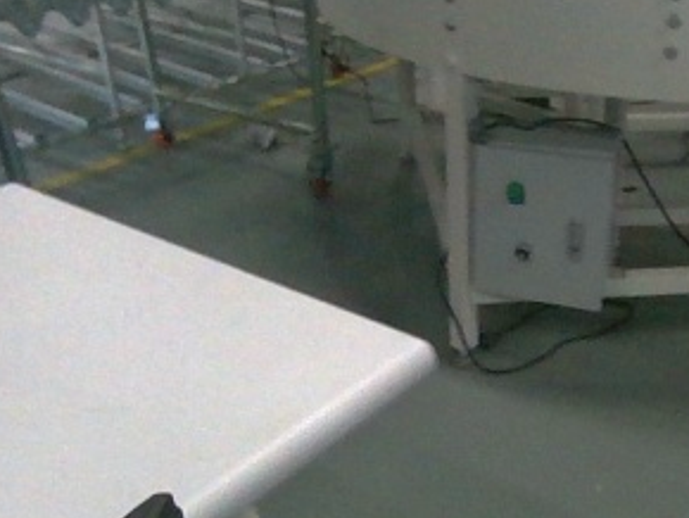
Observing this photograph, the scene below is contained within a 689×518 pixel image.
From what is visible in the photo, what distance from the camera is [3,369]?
633mm

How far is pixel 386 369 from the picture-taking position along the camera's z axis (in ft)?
1.909

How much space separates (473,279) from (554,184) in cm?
26.3

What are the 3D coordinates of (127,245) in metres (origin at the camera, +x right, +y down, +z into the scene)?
(-0.164, -0.009, 0.778)

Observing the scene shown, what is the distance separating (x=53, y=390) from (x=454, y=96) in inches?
47.64

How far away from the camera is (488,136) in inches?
68.23

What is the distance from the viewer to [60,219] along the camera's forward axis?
0.836m

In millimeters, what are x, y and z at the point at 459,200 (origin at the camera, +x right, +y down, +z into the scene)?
(213, -108, 1783)

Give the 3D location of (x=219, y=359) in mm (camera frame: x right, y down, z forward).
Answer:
(-75, 63, 612)

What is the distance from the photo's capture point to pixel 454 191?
5.845 feet

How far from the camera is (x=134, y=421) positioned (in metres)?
0.567

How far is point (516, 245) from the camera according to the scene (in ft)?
5.875

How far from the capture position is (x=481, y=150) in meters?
1.729

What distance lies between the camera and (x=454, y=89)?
1.695m
